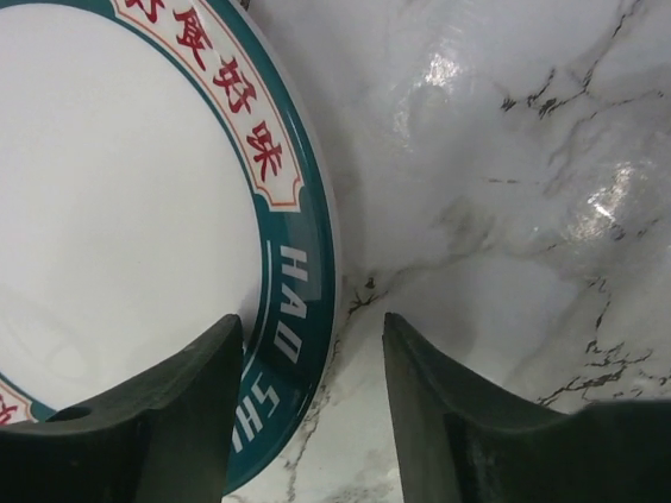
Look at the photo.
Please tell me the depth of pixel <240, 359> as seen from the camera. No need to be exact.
13 cm.
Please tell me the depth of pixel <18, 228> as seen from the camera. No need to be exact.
17 cm.
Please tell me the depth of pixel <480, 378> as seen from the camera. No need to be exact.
9 cm.
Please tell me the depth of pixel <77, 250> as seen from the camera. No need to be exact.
16 cm.
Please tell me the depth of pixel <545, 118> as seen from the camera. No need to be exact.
12 cm.
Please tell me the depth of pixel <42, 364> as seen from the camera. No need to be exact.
18 cm.
